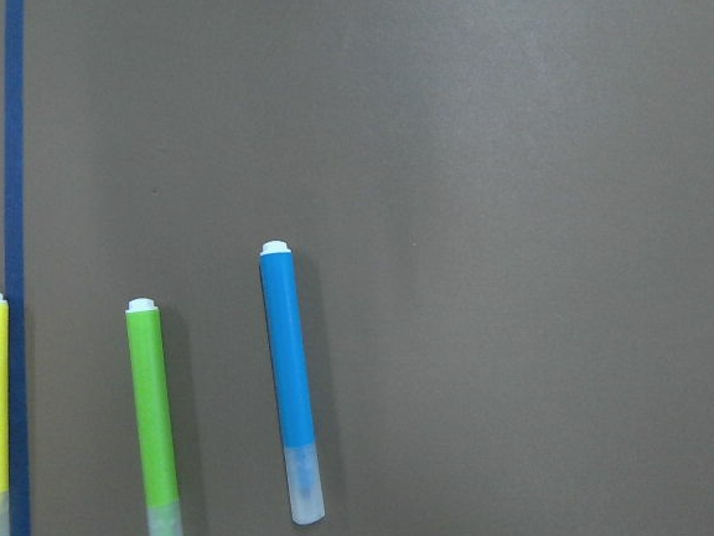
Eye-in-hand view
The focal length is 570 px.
> If you stretched a string from point [350, 26] straight to point [570, 313], how long would it be?
It's about 183 millimetres.
> If you stretched a string from point [112, 173] straight to point [218, 151], how long would it be?
It's about 57 millimetres.
> If you stretched a string from point [466, 102] straight to point [620, 88], how long would it be?
It's about 77 millimetres.
> What depth does the camera see point [570, 313] at?
It's about 280 millimetres away.
